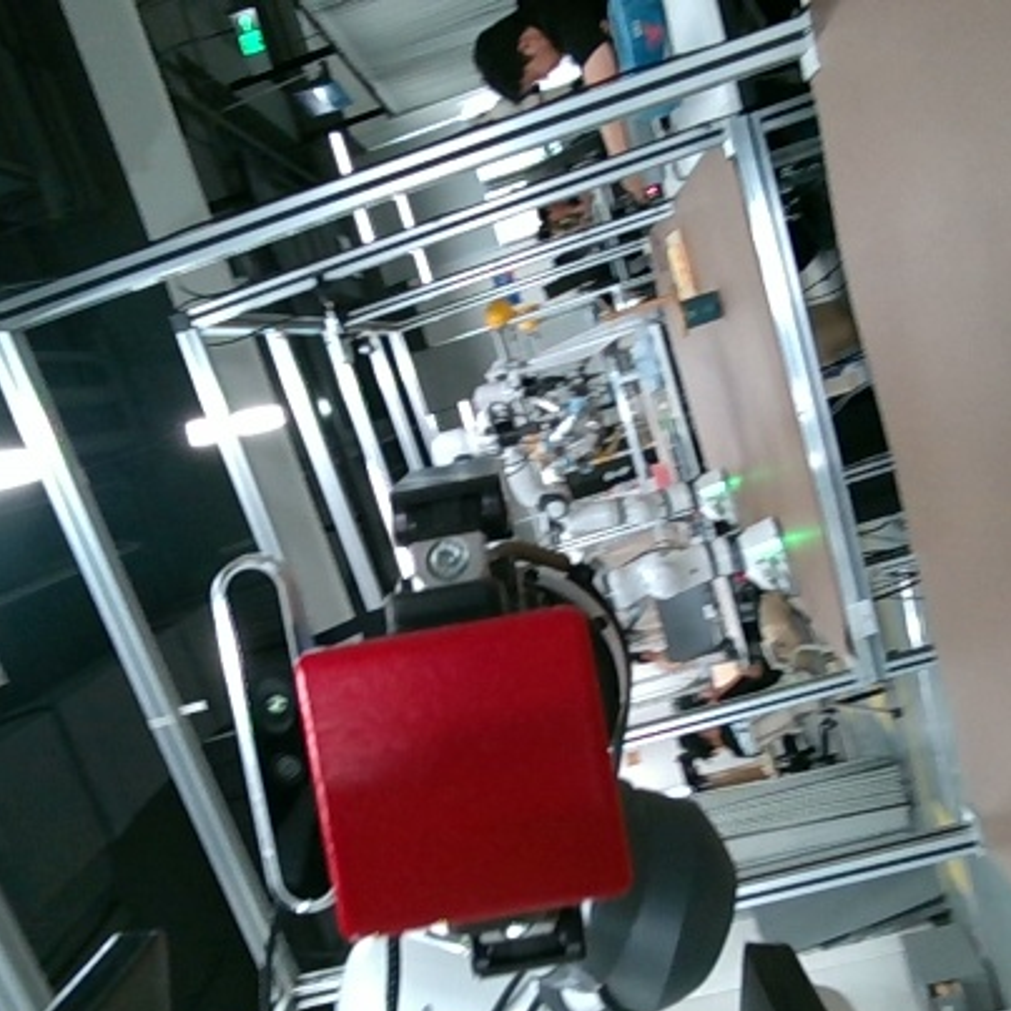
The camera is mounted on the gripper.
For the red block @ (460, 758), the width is 49 millimetres.
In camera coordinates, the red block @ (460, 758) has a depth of 163 millimetres.
